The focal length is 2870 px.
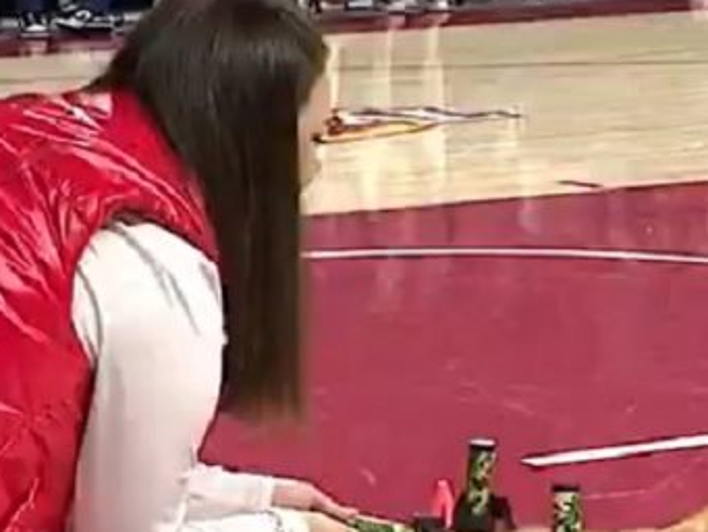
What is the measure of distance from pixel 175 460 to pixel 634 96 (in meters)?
9.42

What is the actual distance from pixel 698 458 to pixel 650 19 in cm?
1051

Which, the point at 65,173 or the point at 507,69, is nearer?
the point at 65,173

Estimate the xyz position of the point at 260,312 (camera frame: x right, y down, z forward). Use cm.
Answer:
(-12, 6, 366)

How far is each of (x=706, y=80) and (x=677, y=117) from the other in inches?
55.7

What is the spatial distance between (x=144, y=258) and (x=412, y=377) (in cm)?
345

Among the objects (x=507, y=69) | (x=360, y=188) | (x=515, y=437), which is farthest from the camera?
(x=507, y=69)

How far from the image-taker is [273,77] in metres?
3.58

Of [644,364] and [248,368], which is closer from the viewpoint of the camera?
[248,368]

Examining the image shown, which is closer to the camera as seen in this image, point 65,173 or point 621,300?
point 65,173

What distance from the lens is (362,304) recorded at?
26.2 feet

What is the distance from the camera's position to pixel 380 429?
6444mm

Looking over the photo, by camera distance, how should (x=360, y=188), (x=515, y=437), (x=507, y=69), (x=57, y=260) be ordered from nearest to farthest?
(x=57, y=260), (x=515, y=437), (x=360, y=188), (x=507, y=69)

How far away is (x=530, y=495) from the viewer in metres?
5.85

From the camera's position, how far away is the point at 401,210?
9.61 m

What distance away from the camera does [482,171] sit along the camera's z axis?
10.5 metres

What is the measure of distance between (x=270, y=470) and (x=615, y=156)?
193 inches

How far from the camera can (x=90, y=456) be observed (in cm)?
355

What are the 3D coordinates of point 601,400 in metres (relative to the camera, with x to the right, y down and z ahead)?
(0.58, 0.31, 6.72)

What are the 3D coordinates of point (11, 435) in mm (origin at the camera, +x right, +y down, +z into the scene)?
(-413, 204, 3490)

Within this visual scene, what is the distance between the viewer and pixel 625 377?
695 cm

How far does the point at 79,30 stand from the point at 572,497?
40.5 feet

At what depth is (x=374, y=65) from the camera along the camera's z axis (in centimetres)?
1432
